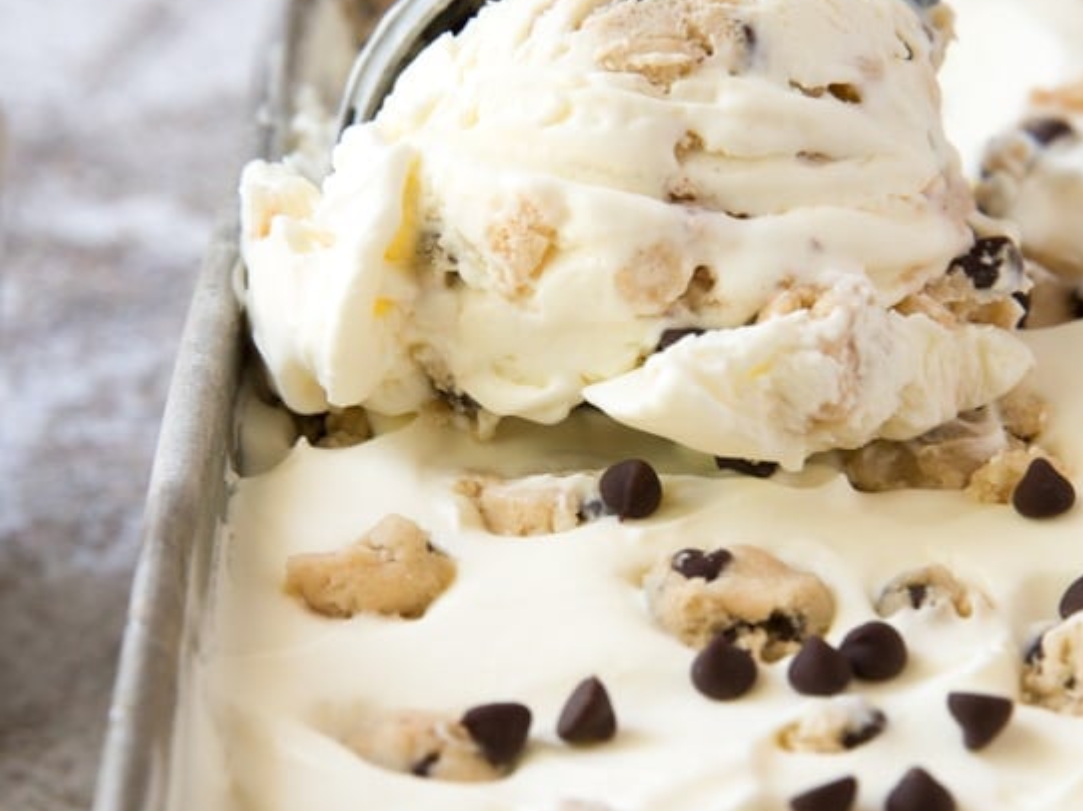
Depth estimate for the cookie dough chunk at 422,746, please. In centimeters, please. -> about 31.3 cm
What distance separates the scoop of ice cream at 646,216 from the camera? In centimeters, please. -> about 34.8 cm
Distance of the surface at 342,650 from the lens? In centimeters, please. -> about 32.6 cm
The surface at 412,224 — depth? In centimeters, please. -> about 35.7 cm
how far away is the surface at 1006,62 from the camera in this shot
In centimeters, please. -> about 43.9 cm
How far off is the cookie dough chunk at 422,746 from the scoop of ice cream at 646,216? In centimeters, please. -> about 6.1 cm
